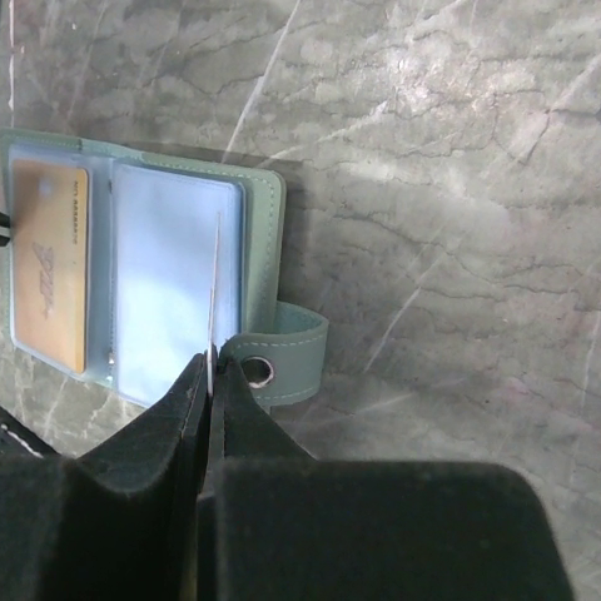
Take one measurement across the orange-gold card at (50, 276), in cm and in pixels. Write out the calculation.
Physical span ≈ 8.5 cm
Endpoints: (50, 164), (50, 358)
Span in pixels = 358 - 164 = 194 px
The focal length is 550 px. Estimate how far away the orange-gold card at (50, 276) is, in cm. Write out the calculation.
Distance = focal length * physical span / span in pixels = 550 * 8.5 / 194 = 24.1 cm
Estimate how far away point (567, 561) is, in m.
0.14
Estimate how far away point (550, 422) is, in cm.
13.5
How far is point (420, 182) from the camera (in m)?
0.14
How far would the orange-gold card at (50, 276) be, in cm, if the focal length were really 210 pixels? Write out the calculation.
Distance = focal length * physical span / span in pixels = 210 * 8.5 / 194 = 9.2 cm
